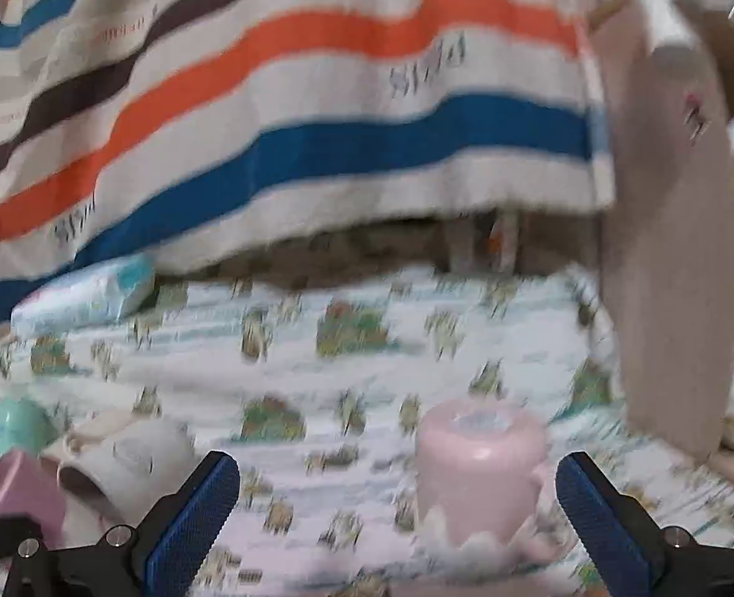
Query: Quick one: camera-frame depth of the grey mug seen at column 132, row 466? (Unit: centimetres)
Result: 22.1 cm
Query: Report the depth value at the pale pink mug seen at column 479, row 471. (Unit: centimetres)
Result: 17.9 cm
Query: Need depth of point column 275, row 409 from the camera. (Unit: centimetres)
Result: 39.7 cm
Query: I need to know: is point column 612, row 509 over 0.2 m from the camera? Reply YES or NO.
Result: NO
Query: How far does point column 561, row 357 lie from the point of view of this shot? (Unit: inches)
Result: 16.1 in
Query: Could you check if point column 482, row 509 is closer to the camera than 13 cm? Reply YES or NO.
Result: NO
